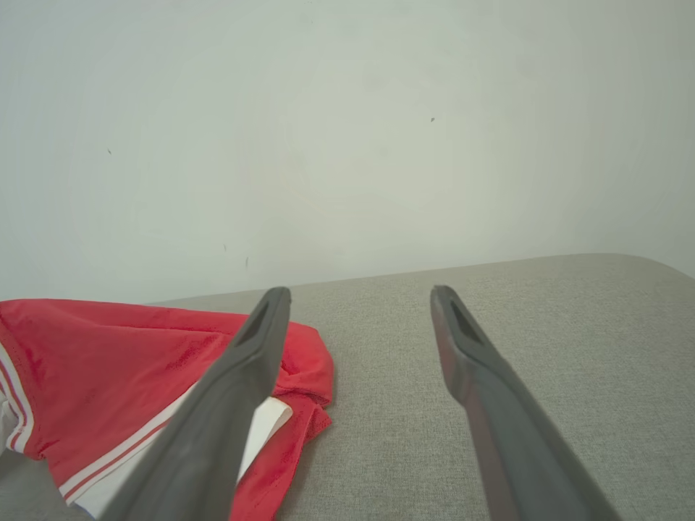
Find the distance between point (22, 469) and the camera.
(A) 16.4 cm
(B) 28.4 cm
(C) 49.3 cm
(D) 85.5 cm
B
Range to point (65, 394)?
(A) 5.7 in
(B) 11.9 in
B
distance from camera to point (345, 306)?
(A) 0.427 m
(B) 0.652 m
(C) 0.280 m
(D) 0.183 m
A
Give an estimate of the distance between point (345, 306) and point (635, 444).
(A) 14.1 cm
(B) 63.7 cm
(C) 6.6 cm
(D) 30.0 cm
D
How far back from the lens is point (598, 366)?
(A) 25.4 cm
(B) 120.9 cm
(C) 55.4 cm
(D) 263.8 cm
A
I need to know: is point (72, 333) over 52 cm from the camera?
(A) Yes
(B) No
B
